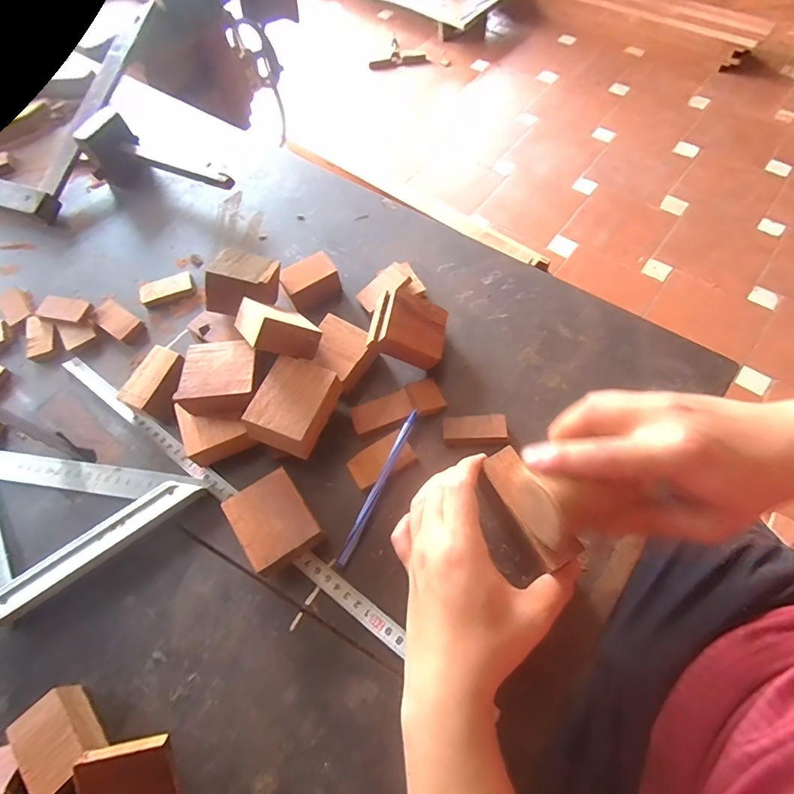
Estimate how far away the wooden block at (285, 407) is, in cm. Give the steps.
Edges: (314, 363), (270, 447)
Actual size ~ 7.7 cm
Apparent size = sqrt((314 - 270)**2 + (447 - 363)**2) = 95 px
Focal length ~ 460 px
Distance = focal length * actual size / apparent size = 460 * 7.7 / 95 = 37.3 cm
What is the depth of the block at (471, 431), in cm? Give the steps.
Edges: (442, 433), (507, 428)
Actual size ~ 5.6 cm
Apparent size = sqrt((507 - 442)**2 + (433 - 428)**2) = 65 px
Distance = focal length * actual size / apparent size = 460 * 5.6 / 65 = 39.6 cm
